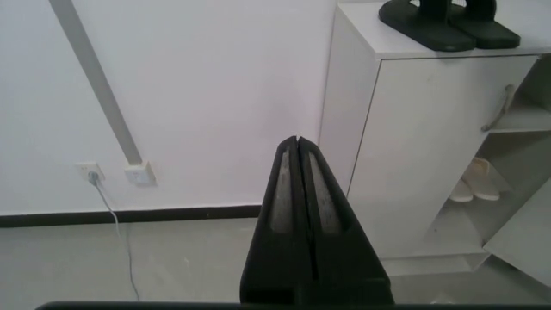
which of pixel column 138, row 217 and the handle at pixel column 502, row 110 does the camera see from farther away Pixel column 138, row 217
